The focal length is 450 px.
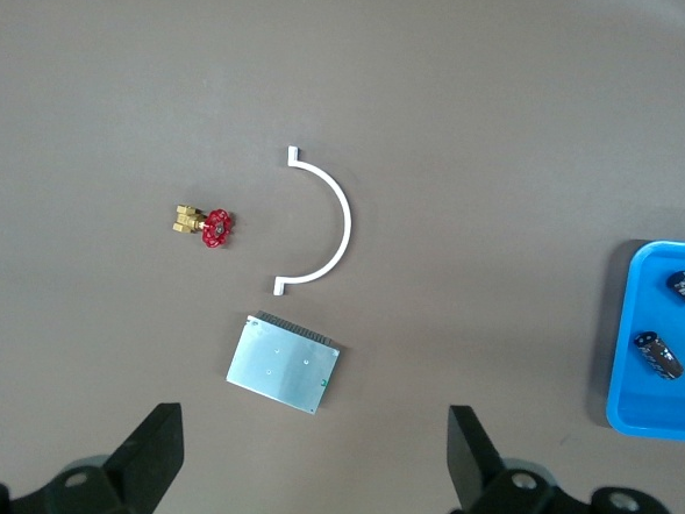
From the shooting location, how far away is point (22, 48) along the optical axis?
1.981ft

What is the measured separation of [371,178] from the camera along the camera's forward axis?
601mm

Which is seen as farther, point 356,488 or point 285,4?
point 356,488

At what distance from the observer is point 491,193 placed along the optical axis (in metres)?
0.596

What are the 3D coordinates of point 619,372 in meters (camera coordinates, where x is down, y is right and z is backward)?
(0.151, 0.362, -0.583)

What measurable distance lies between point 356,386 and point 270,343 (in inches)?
5.49

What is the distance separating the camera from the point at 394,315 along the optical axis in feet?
2.040

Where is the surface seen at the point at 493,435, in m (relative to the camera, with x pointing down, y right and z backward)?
(0.254, 0.215, -0.636)

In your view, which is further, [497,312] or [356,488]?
[356,488]

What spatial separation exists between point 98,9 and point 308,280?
0.455 meters

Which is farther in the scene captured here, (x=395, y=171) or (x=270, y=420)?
(x=270, y=420)

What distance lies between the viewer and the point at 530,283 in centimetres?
60.8

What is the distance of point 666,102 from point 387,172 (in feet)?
1.199

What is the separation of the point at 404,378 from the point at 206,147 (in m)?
0.419

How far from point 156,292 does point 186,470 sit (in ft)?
0.892

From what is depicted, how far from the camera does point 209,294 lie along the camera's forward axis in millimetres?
632

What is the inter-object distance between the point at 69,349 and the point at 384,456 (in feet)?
1.589

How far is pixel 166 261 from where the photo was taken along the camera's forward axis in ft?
2.065

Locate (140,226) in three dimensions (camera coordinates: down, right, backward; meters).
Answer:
(-0.043, -0.281, -0.625)

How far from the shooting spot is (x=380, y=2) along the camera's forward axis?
1.883ft

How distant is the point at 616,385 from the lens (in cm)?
58.5
